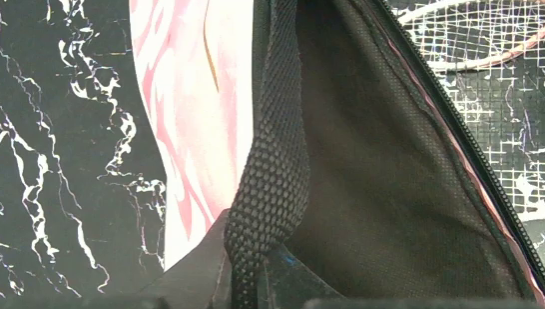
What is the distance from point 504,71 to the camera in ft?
1.298

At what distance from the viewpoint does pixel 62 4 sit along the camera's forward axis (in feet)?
1.601

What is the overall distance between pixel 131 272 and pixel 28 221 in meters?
0.133

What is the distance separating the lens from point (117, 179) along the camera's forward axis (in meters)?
0.439

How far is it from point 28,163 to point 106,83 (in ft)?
0.404

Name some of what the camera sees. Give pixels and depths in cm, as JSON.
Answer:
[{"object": "black woven strap", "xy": [272, 151], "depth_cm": 10.5}]

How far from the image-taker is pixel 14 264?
0.442 m

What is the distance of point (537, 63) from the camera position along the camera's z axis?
0.392m

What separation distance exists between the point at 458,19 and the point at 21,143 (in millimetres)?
467

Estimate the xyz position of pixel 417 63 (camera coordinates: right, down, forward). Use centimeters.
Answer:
(5.7, -3.6, 17.4)

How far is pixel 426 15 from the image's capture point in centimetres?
41.5

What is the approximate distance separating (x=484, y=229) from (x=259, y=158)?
0.350ft

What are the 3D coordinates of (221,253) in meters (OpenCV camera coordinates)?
(-0.012, 0.024, 0.102)

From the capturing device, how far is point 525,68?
1.290ft

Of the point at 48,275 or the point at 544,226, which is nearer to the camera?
the point at 544,226

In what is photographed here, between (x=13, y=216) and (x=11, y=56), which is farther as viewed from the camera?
(x=11, y=56)

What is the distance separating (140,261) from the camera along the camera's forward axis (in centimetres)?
42.0

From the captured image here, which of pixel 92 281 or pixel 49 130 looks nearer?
pixel 92 281
